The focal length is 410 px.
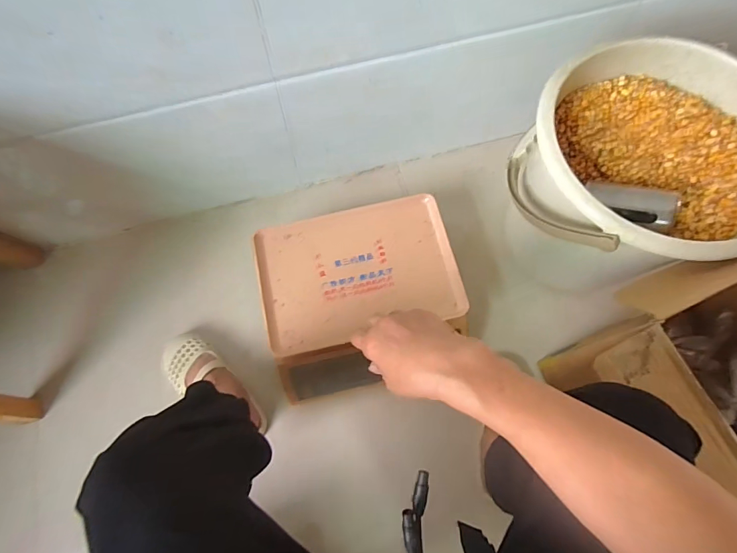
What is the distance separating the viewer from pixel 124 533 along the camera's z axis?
0.985ft

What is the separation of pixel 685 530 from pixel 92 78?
73.2 centimetres

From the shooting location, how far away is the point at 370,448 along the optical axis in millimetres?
728

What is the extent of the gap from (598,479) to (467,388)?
0.10 m

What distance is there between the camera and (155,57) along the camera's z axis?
53.4cm

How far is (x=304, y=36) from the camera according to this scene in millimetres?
586

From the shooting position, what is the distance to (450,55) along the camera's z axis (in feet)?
2.38

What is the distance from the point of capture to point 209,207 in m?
0.87

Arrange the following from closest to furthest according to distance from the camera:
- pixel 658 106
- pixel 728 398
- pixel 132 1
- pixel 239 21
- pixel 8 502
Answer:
1. pixel 132 1
2. pixel 239 21
3. pixel 728 398
4. pixel 658 106
5. pixel 8 502

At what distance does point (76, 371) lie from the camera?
2.618 ft

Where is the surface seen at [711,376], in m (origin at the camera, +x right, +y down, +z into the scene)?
(0.487, 0.143, 0.607)

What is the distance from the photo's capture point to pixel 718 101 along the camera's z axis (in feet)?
2.09

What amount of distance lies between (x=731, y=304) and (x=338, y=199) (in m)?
0.69

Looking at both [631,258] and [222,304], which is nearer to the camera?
[631,258]

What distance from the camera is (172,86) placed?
0.58m

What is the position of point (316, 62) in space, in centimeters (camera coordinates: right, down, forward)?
(-8.1, -32.5, 63.0)

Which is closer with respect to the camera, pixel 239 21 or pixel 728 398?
pixel 239 21

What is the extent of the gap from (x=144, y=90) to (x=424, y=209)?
0.47 meters

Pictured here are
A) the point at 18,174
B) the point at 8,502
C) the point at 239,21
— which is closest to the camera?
the point at 239,21

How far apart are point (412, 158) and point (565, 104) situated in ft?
1.05

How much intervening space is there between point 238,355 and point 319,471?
0.25m

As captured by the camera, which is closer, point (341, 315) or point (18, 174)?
point (341, 315)

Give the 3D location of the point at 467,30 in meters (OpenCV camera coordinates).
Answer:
(0.163, -0.406, 0.692)
